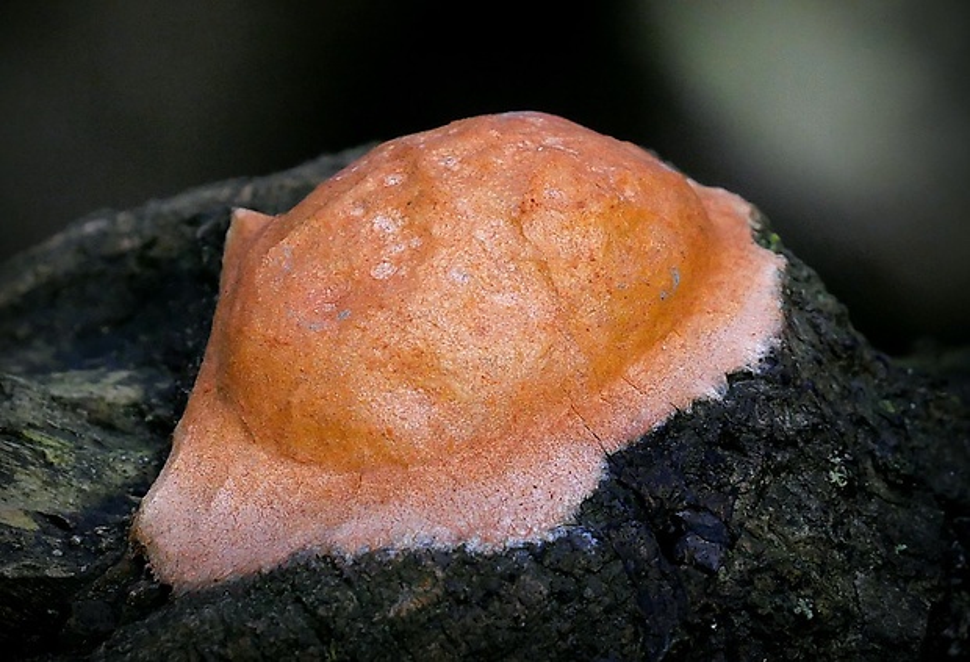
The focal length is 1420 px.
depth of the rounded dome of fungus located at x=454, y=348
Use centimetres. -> 12.3
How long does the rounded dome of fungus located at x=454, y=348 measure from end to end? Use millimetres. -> 60
